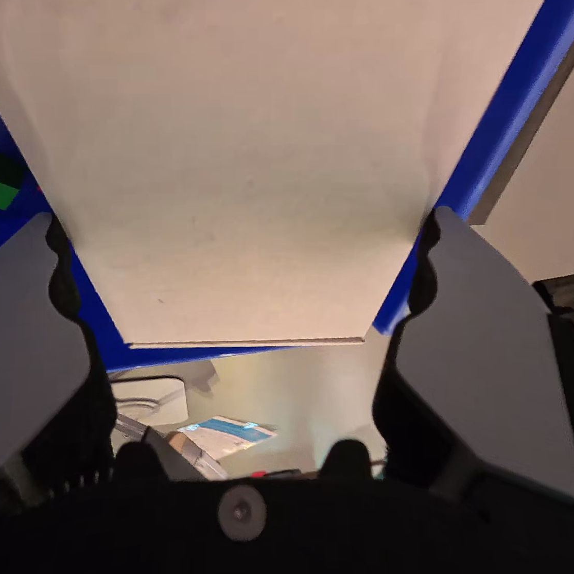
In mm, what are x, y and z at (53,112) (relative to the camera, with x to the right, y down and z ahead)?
(-50, -37, 79)

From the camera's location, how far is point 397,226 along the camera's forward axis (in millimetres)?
122

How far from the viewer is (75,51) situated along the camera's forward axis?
0.069m

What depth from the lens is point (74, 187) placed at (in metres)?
0.097

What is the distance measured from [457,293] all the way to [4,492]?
0.088 meters

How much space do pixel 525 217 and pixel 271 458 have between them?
1034 mm

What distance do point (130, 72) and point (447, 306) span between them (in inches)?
3.14

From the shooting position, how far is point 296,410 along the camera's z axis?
83.1 cm

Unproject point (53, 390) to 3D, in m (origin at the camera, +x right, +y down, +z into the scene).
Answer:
(-0.039, 0.017, 0.069)

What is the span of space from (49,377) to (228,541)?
41 mm

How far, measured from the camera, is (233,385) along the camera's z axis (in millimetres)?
656

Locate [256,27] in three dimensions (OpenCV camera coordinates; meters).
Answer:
(-0.006, -0.047, 0.069)

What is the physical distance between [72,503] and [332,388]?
2.275 feet

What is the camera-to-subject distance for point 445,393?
0.246ft

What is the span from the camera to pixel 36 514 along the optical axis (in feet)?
0.171

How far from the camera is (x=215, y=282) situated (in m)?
0.138

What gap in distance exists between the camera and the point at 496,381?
0.254ft
